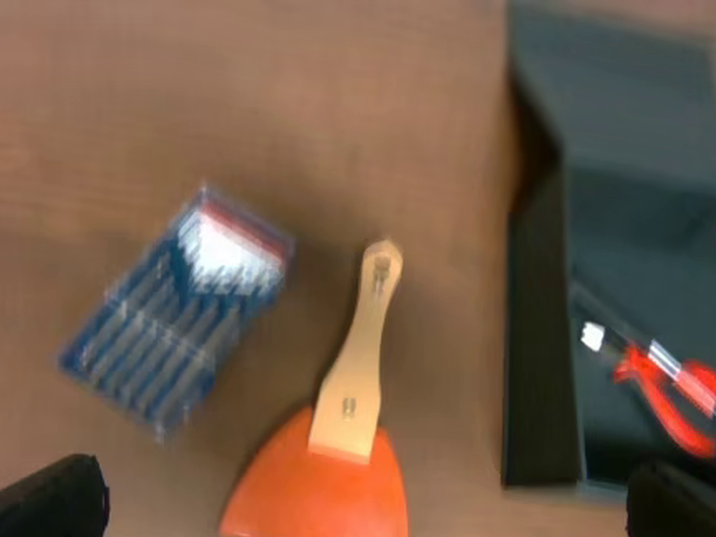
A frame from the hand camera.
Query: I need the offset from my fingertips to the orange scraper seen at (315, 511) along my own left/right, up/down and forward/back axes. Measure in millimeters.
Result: left by 26 mm, then down by 145 mm, then forward by 127 mm
